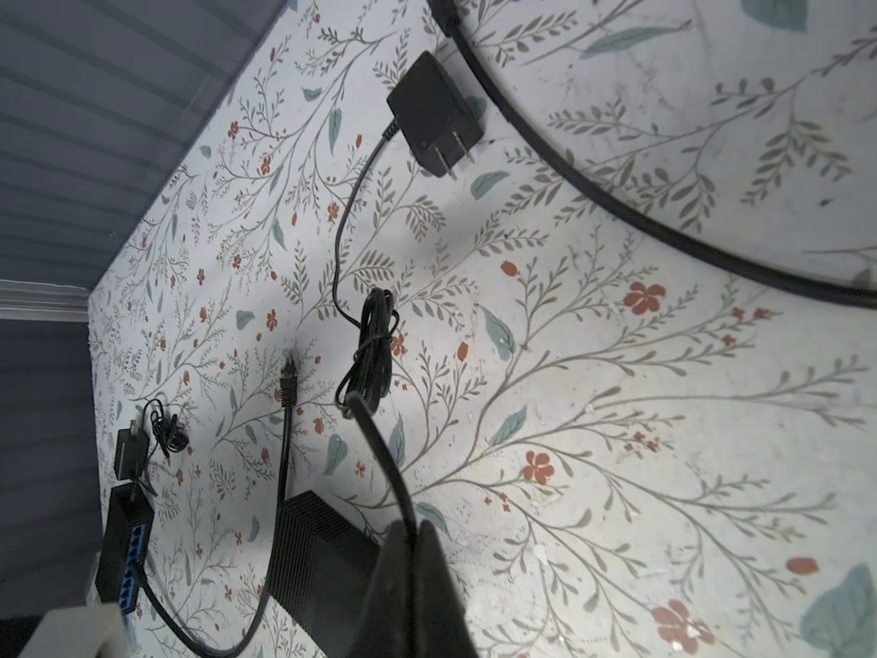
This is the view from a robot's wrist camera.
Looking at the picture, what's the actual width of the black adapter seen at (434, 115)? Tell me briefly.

I'd estimate 3.6 centimeters.

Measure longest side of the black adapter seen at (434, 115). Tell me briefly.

Looks like 5.5 centimeters.

